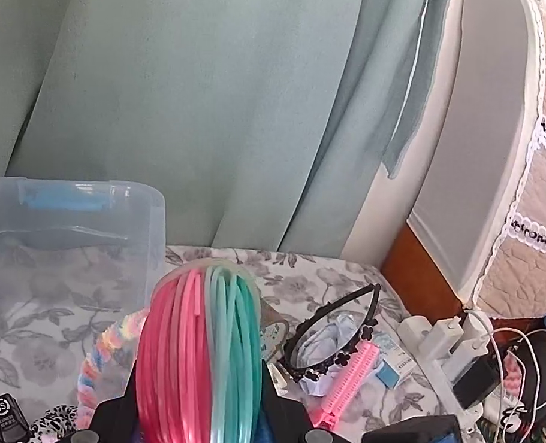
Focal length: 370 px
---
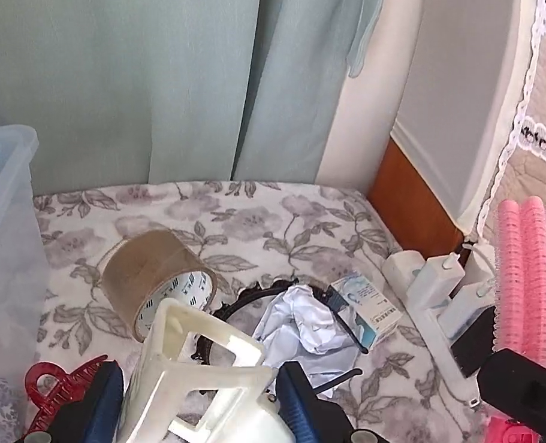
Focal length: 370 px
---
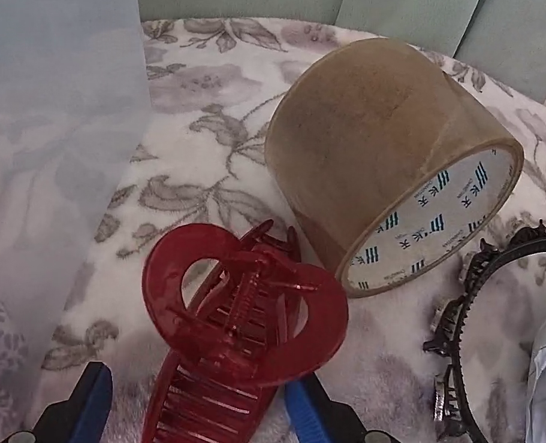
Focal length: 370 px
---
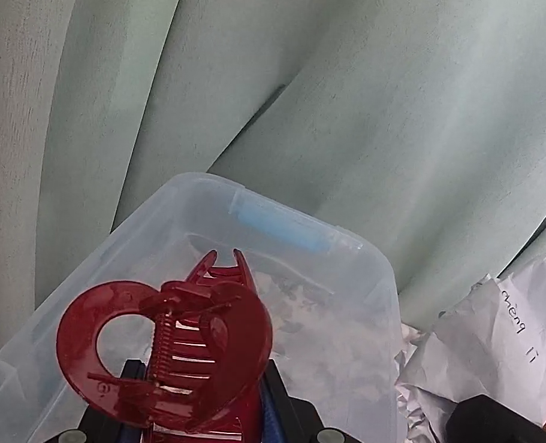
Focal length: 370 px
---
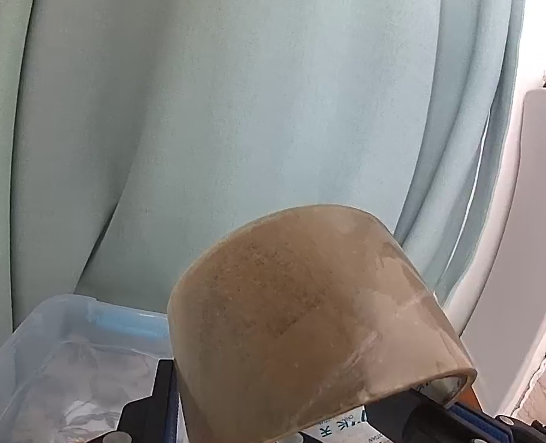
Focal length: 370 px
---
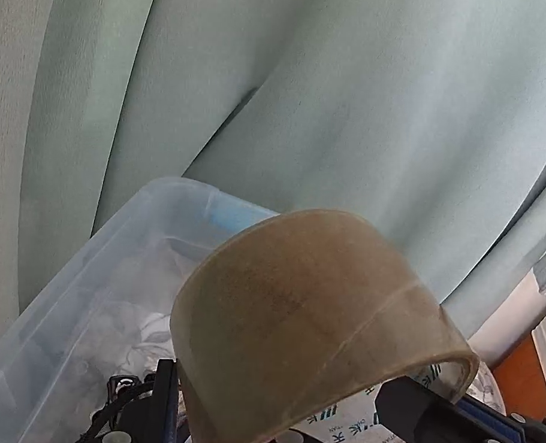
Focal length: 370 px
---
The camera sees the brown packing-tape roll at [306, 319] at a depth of 77 millimetres.
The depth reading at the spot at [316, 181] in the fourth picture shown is 378 millimetres.
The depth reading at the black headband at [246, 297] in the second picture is 332 millimetres.
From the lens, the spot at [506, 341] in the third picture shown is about 140 millimetres away.
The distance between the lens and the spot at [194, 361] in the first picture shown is 82 millimetres.
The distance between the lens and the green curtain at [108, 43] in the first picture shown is 323 millimetres.
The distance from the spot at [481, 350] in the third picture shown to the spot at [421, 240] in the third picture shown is 56 millimetres.
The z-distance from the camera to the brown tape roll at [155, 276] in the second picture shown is 263 millimetres.
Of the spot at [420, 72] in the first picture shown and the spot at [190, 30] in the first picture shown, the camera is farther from the spot at [420, 72] in the first picture shown.
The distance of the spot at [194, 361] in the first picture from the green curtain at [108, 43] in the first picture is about 356 millimetres.
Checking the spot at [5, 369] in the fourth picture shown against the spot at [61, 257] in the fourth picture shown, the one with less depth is the spot at [5, 369] in the fourth picture shown.
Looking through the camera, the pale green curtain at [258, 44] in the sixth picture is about 324 millimetres away.
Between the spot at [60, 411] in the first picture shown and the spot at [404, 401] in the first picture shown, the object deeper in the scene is the spot at [404, 401] in the first picture shown.
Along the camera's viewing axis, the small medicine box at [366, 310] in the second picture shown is 343 millimetres out.
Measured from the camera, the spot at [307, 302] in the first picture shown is 532 millimetres away.
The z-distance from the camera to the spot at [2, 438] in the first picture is 217 millimetres.
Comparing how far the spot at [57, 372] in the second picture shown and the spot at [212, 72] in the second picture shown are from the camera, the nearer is the spot at [57, 372] in the second picture shown.
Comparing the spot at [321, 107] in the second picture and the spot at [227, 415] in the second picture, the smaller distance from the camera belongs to the spot at [227, 415] in the second picture.
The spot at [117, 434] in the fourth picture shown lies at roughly 71 millimetres from the camera.
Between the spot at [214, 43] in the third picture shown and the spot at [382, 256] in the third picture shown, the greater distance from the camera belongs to the spot at [214, 43] in the third picture shown.
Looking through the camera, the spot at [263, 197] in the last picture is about 410 millimetres away.
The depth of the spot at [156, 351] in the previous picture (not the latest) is 396 millimetres.
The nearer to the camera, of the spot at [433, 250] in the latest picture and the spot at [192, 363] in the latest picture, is the spot at [192, 363] in the latest picture.
